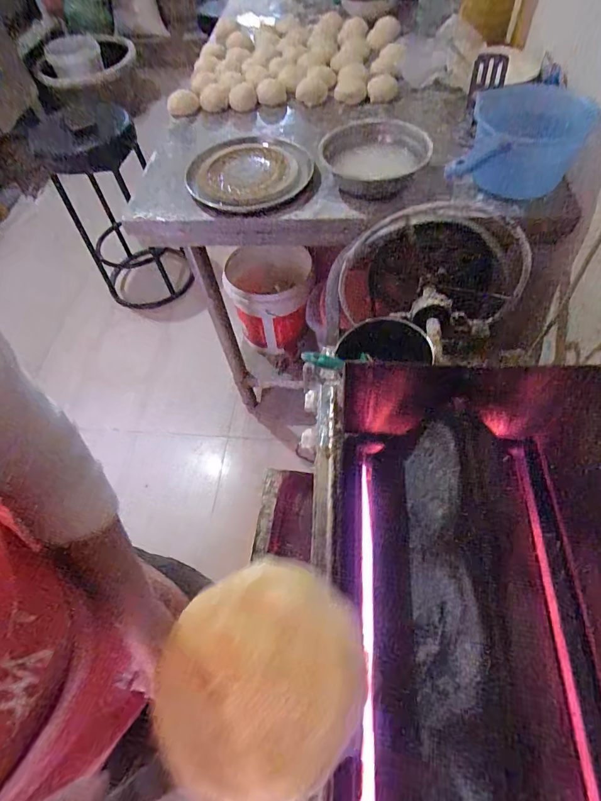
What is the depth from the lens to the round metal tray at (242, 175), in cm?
78.3
